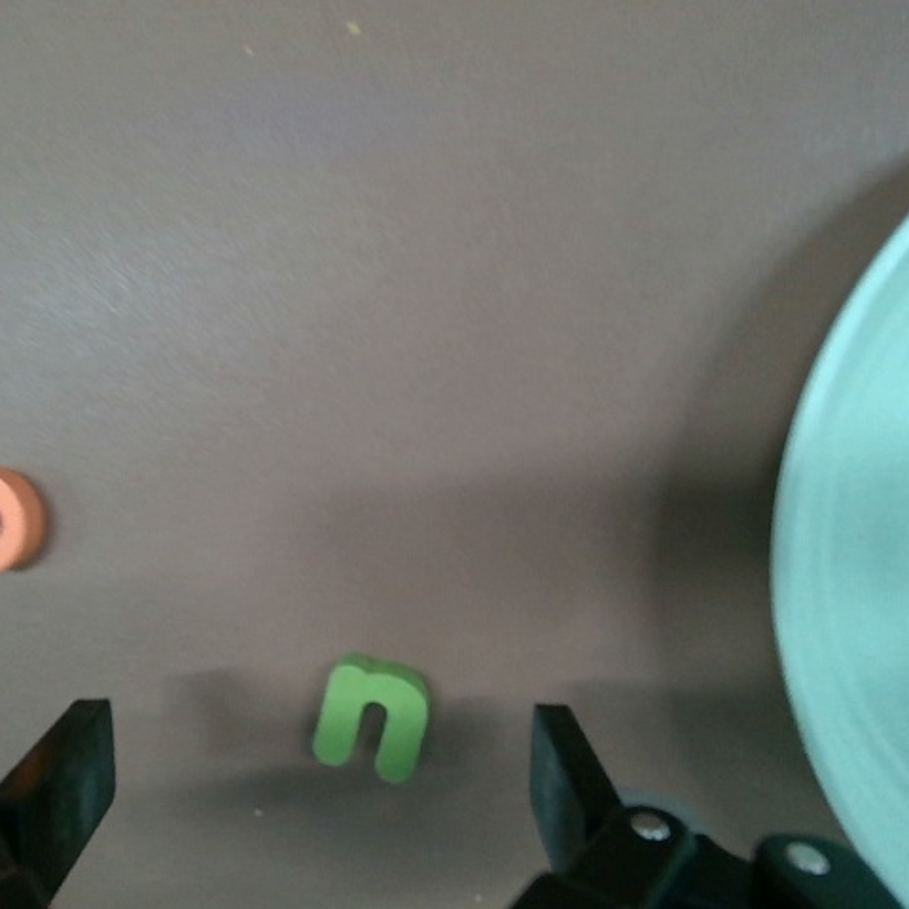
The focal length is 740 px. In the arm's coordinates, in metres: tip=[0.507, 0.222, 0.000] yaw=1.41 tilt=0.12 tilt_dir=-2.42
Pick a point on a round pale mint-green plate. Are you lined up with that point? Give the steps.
Round pale mint-green plate: pixel (875, 525)
Spot straight below the gripper: (330, 721)
Offset right in the image: about 0.115 m
Offset up in the image: about 0.045 m
Image right, in the arm's axes = (cos(yaw), sin(yaw)) = (cos(1.41), sin(1.41)) = (0.160, 0.987)
Image up, in the arm's axes = (-sin(yaw), cos(yaw)) = (-0.987, 0.160)
Move = offset right * image right + offset up * image up = 0.115 * (0.160, 0.987) + 0.045 * (-0.987, 0.160) = (-0.026, 0.121) m
Goal = tip + move = (0.507, 0.222) + (-0.026, 0.121) = (0.481, 0.343) m
Length of the move = sqrt((-0.026)^2 + 0.121^2) = 0.124 m
Lined up (within 0.02 m)? 0.124 >= 0.02, so no
